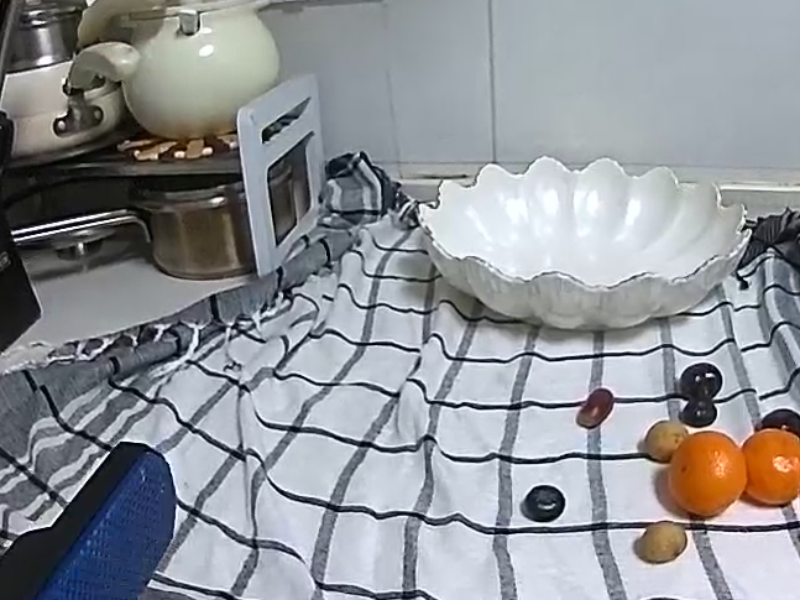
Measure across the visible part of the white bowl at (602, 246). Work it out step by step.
Real span ~ 26.9 cm
Edge pixels: (429, 241), (743, 247)
Apparent span = sqrt((743 - 429)**2 + (247 - 241)**2) = 314 px
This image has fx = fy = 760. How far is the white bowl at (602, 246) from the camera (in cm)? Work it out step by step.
Depth = focal length * real span / apparent span = 760 * 26.9 / 314 = 65.1 cm
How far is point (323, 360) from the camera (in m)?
0.56
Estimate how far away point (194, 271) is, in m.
0.69
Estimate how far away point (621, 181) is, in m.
0.76
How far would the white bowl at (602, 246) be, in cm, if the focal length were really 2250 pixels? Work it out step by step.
Depth = focal length * real span / apparent span = 2250 * 26.9 / 314 = 192.8 cm
